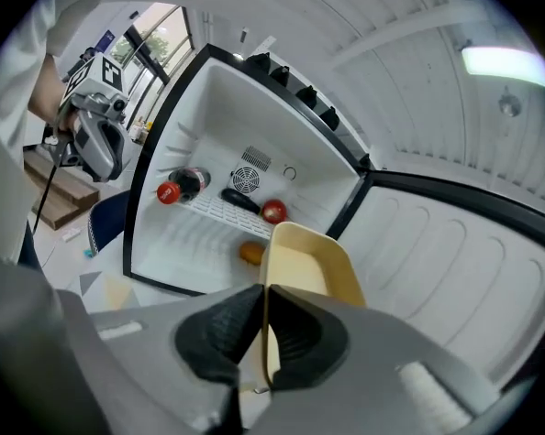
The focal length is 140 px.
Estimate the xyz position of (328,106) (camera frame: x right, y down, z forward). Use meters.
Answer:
(0.409, -0.802, 0.809)

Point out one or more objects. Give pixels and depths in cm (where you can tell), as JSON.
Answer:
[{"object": "red ball", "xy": [273, 211], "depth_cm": 43.7}, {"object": "container", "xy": [307, 266], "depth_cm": 17.2}, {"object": "red-capped bottle", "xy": [179, 184]}]

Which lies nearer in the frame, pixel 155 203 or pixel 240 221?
pixel 155 203

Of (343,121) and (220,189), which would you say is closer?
(220,189)

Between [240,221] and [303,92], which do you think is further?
[303,92]

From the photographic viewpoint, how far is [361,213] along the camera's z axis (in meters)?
0.247

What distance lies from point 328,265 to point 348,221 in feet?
0.440

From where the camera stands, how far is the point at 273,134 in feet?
1.068

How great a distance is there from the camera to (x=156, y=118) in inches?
5.32

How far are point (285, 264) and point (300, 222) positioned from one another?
26.0 cm

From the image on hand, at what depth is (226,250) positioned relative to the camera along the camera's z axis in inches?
18.64

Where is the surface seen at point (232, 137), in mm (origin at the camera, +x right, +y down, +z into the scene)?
(-113, -230, 355)

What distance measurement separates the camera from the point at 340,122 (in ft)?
2.914

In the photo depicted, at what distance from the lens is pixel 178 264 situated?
12.08 inches

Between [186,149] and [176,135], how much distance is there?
97 millimetres

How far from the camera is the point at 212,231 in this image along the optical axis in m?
0.453

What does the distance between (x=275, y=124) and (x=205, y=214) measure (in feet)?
0.796

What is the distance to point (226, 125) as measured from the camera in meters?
0.332
